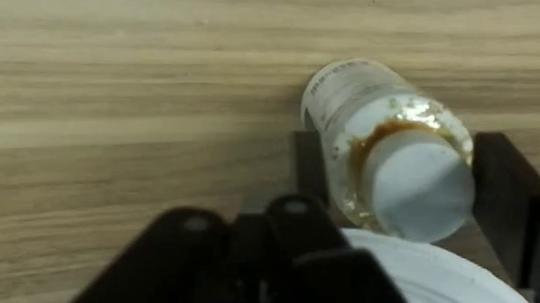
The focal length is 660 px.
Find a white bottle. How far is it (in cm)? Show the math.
Pixel: (396, 141)
Edge pixels: (345, 214), (426, 96)
Apparent size = √((426 − 345)² + (214 − 96)²) = 143 px
True size ≈ 4.0 cm
Depth = focal length × true size / apparent size = 660 × 4.0 / 143 = 18.5 cm
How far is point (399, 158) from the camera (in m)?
0.162
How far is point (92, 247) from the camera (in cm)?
26.1
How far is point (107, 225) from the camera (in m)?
0.260
